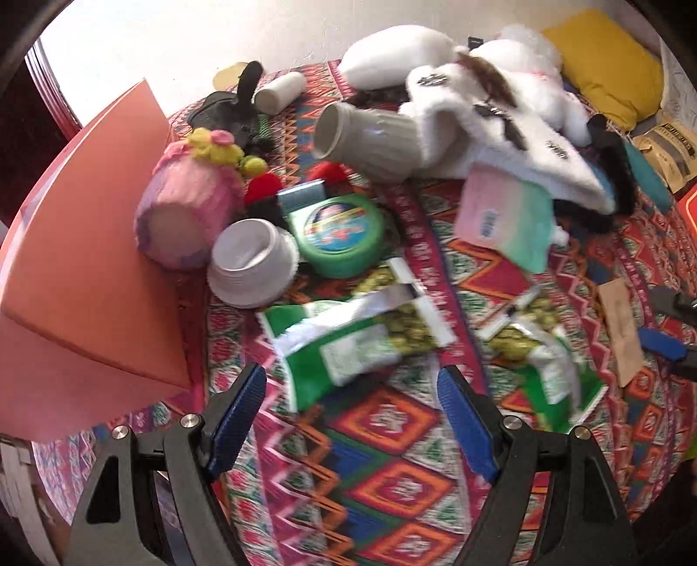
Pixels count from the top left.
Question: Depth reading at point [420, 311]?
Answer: ~134 millimeters

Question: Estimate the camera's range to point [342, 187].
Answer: ~190 millimeters

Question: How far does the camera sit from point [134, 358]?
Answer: ~95 millimeters

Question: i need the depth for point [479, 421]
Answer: ~71 millimeters

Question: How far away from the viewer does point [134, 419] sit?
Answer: ~129 millimeters

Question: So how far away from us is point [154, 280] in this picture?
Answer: ~140 millimeters

